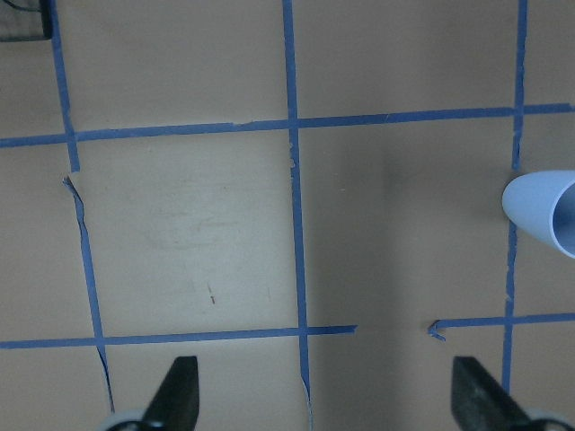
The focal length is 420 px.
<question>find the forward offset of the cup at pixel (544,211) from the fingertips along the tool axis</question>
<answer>8.2 inches</answer>
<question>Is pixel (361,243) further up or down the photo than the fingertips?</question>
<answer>up</answer>
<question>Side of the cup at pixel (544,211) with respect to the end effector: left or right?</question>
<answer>right</answer>
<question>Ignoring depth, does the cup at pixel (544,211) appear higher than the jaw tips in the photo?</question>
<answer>yes</answer>
